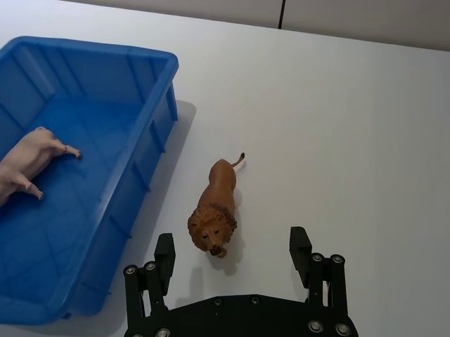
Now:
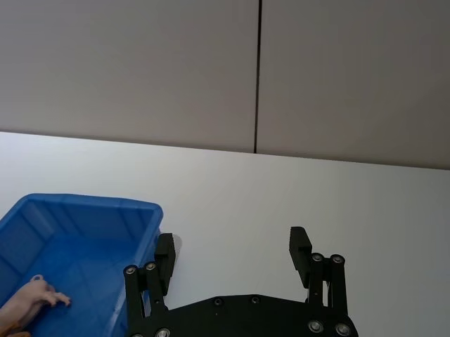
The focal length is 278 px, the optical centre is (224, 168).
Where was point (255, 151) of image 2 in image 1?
[280, 26]
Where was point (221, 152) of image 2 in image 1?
[241, 25]
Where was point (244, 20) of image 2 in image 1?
out of view
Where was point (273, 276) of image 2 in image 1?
[295, 146]
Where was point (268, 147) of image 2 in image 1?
[295, 23]
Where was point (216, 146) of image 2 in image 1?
[236, 18]
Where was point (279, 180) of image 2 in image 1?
[306, 56]
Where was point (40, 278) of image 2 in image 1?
[44, 129]
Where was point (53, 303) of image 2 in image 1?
[63, 151]
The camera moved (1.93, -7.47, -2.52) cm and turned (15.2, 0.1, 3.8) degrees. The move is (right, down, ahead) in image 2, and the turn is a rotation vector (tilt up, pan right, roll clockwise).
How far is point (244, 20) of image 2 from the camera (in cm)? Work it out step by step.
In image 1: out of view, so can't triangulate
Depth by eye: about 35.7 cm
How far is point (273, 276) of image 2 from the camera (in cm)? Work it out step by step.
In image 1: (295, 146)
Lens distortion: small
With the camera's turn undone = (295, 146) rotated by (-15.2, -0.1, -3.8) degrees = (296, 216)
Parallax in y = 216 - 276 = -60 px
Pixels from centre = 216 - 168 = 48 px
Depth = (focal length * move down - pixels from centre * move ahead) / parallax = (278 * (-7.47) - 48 * (-2.52)) / (-60) = (-2076.66 - (-120.96)) / (-60) = -1955.7 / (-60) = 32.6 cm
